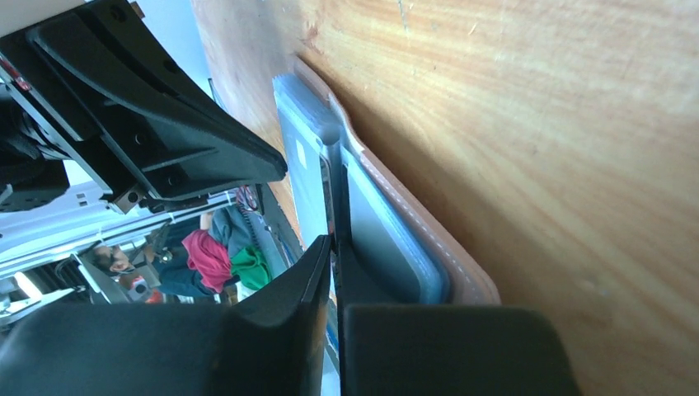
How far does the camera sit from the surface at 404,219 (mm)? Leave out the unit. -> 103
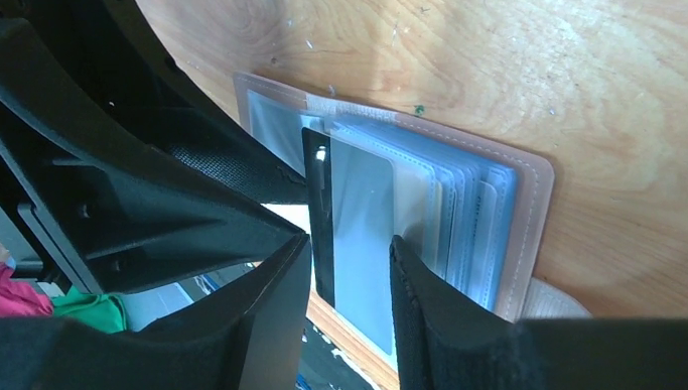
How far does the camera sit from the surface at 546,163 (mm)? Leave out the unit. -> 119
